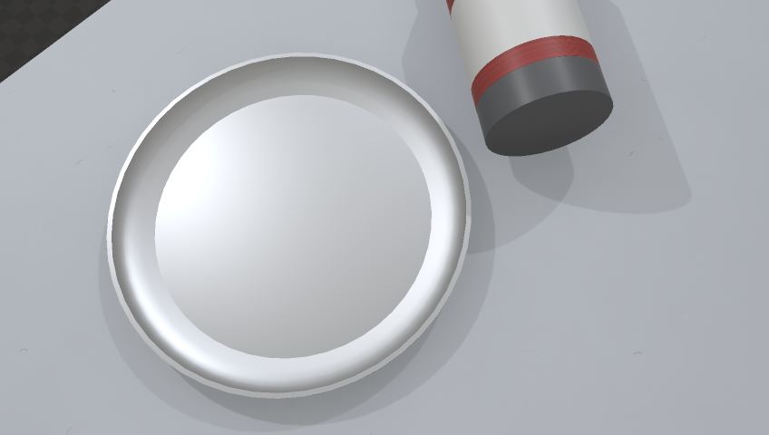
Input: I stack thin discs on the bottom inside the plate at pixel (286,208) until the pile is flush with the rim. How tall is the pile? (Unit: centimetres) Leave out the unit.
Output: 1.0
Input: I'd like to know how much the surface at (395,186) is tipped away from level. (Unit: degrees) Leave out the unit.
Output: 0
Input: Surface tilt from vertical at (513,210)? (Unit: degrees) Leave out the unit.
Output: 90
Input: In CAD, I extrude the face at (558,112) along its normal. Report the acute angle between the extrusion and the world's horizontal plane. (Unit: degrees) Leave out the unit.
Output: 0
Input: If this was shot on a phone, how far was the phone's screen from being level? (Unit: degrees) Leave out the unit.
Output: 20
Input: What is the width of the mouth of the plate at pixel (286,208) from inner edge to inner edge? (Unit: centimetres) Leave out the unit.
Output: 14.8
